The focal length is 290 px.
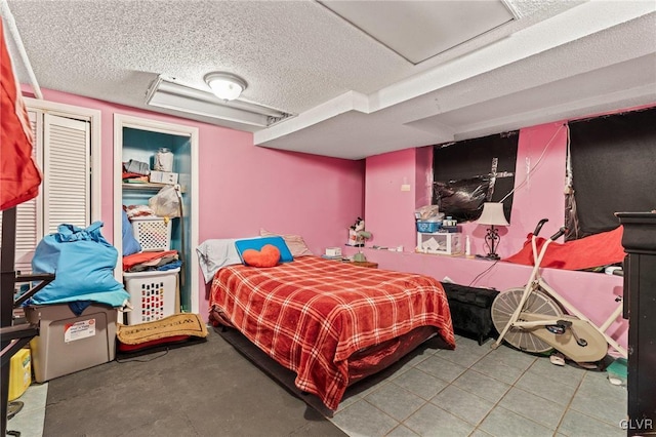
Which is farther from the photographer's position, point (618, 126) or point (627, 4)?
point (618, 126)

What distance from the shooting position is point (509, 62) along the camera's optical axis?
5.89 feet

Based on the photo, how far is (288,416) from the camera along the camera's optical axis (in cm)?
180

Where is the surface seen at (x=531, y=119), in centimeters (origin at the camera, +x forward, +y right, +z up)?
(306, 215, 104)

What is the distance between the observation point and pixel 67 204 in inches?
102

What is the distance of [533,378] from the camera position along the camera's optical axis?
2.24m

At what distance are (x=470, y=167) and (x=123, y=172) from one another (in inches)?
161

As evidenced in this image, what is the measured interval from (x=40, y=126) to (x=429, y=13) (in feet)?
10.2

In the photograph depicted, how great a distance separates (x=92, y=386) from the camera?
208 cm

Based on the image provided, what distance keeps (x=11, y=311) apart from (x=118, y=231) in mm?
1877

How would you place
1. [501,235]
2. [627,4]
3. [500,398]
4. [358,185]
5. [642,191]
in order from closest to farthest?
[627,4] → [500,398] → [642,191] → [501,235] → [358,185]

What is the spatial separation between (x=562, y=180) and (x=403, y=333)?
7.96 ft

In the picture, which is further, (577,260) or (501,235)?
(501,235)

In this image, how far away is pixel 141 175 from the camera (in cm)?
326

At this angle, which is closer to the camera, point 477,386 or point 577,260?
point 477,386

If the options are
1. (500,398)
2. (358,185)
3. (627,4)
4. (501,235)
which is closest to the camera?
(627,4)

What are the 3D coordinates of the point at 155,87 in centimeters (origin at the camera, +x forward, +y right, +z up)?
(243, -145, 110)

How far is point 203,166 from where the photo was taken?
3.40 metres

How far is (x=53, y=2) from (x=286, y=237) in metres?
3.00

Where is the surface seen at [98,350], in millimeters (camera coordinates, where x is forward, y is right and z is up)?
(2371, -1871, -1076)

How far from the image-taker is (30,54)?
77.7 inches

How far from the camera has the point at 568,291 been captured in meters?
2.69

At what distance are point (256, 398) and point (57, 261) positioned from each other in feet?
5.83
